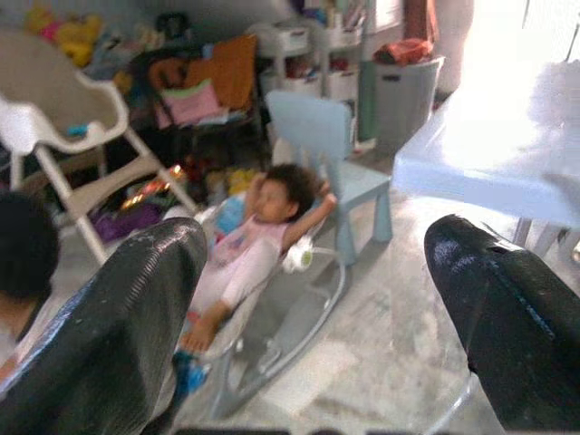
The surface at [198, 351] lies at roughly 0.837 meters from the camera.
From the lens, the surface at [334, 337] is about 1.074 meters away.
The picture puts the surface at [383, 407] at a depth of 0.898 meters.
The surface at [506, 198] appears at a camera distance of 0.419 meters.
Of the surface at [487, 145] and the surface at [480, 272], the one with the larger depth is the surface at [487, 145].
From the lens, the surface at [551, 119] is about 0.546 meters away.
